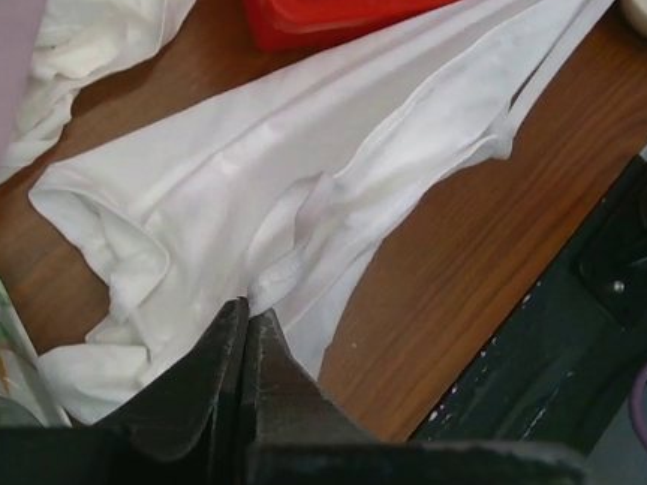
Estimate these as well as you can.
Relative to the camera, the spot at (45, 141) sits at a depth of thirty-one centimetres.
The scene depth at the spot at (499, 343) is forty-three centimetres.
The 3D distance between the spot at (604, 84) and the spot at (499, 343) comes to twenty-five centimetres.
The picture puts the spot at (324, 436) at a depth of seven centimetres.
